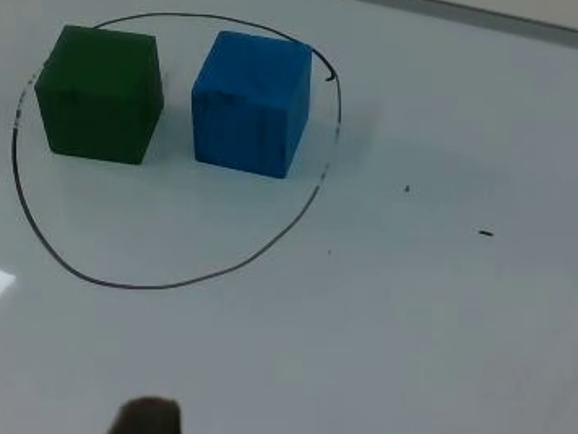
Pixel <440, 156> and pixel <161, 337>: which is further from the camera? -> pixel <440, 156>
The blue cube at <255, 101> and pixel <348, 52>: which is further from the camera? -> pixel <348, 52>
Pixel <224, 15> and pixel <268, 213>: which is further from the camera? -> pixel <224, 15>
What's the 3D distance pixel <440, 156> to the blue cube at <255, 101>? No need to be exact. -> roughly 110mm
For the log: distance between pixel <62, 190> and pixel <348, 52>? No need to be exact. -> roughly 187mm
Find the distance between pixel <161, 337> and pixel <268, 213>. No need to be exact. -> roughly 88mm
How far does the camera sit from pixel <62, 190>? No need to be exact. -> roughly 507mm
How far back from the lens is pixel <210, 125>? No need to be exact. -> roughly 494mm
